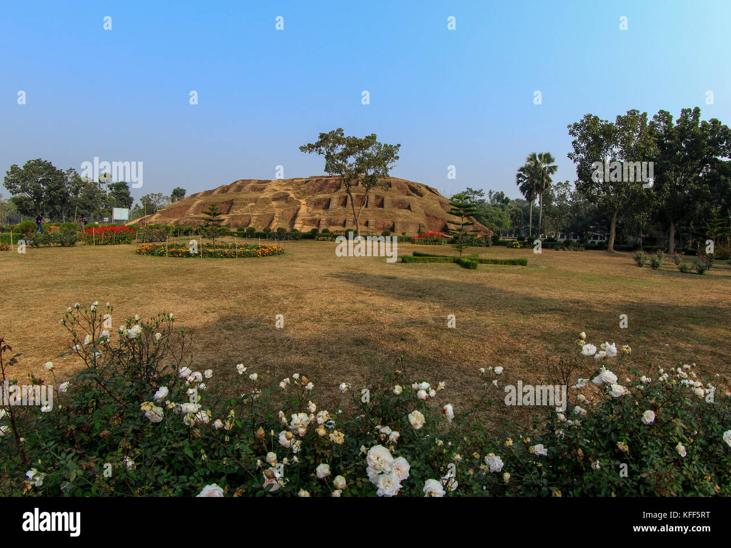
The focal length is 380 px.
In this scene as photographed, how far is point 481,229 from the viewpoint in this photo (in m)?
49.5

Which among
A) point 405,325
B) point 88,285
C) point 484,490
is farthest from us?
point 88,285

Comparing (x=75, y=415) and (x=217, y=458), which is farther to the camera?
(x=75, y=415)

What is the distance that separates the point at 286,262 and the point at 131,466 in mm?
14309

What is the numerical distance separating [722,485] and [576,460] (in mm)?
704

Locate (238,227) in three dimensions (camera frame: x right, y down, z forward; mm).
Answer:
(-18902, -6954, 55948)

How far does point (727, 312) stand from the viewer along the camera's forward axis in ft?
24.3

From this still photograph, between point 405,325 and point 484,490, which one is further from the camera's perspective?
point 405,325

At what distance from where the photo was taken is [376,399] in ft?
7.32

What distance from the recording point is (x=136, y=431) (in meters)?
2.13

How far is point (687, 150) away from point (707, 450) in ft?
108

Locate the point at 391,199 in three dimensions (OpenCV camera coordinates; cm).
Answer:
(446, -1258, 6371)

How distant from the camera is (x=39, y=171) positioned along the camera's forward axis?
163 ft

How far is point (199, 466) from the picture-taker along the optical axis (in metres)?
1.73

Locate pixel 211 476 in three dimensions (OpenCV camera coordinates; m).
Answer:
(-0.73, 0.96, 1.79)

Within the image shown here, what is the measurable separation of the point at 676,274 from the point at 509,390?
46.8ft

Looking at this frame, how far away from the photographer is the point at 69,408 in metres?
2.17

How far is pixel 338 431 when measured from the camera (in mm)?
1646

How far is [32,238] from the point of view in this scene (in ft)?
62.2

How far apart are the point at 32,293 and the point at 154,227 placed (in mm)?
19260

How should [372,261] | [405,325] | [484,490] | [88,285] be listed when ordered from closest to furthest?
[484,490] → [405,325] → [88,285] → [372,261]

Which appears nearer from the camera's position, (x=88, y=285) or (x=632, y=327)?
(x=632, y=327)

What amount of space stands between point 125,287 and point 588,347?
966 centimetres
